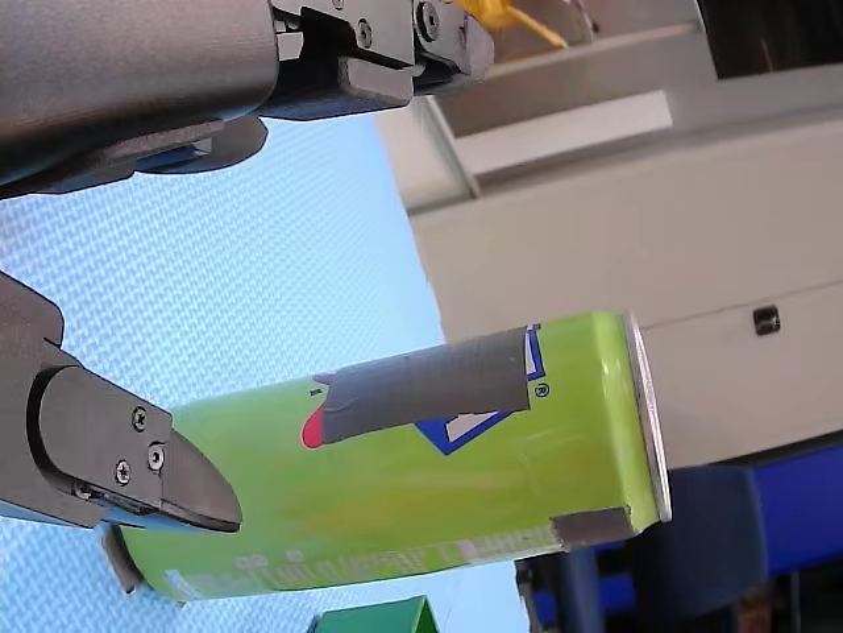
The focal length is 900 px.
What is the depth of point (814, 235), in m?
2.162
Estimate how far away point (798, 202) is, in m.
2.145
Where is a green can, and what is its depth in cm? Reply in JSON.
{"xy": [507, 445], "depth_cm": 19.0}
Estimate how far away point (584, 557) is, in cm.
198.1
